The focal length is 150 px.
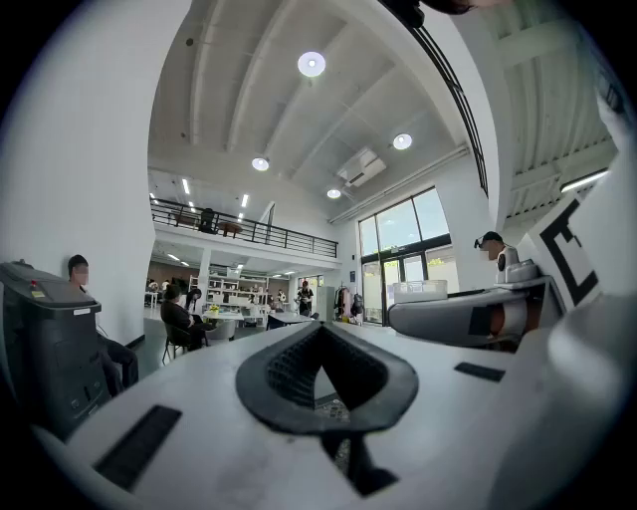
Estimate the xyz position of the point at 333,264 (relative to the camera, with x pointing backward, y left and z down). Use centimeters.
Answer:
(-629.9, -60.6, 52.4)

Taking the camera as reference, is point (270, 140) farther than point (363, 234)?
No

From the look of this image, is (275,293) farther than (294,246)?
Yes

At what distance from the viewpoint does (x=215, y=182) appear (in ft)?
13.99

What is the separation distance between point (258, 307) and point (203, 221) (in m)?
3.10

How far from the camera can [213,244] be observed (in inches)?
146.16

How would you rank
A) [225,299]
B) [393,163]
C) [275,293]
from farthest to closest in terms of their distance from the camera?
[275,293] > [393,163] > [225,299]

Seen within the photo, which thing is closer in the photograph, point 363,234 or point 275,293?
point 363,234

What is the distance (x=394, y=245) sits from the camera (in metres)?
4.86

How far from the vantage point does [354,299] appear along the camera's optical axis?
16.486ft

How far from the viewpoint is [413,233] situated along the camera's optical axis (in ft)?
14.38

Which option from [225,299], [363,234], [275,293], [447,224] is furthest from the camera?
[275,293]

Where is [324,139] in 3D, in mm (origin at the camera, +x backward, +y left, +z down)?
(-3812, -158, -3294)

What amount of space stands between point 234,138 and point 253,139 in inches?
24.05

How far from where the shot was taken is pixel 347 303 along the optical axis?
525.9 centimetres

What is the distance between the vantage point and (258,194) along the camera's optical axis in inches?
208.34

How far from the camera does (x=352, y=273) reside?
5.75m

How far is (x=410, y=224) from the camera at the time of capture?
449.7cm

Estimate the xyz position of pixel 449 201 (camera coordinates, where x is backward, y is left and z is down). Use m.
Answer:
(-3.264, -3.571, -1.388)

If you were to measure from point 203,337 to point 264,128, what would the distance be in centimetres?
530.6

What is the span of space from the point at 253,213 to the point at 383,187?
559.7 centimetres

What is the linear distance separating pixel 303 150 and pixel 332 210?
311.3cm

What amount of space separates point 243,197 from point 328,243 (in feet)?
13.33
